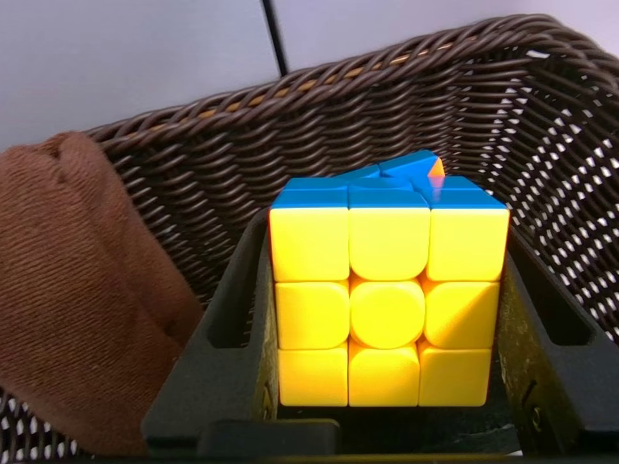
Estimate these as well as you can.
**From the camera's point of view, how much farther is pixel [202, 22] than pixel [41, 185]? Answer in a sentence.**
The range offset of pixel [202, 22] beyond pixel [41, 185] is 0.031 m.

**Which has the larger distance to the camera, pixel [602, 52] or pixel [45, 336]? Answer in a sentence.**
In this photo, of pixel [602, 52] and pixel [45, 336], the more distant one is pixel [602, 52].

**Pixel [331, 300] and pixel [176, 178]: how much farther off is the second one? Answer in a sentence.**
The depth of pixel [176, 178] exceeds that of pixel [331, 300] by 0.072 m.

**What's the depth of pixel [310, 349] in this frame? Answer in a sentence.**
The camera depth at pixel [310, 349] is 0.119 m.

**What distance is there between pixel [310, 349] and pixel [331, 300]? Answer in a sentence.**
distance from pixel [310, 349] to pixel [331, 300] is roughly 0.017 m

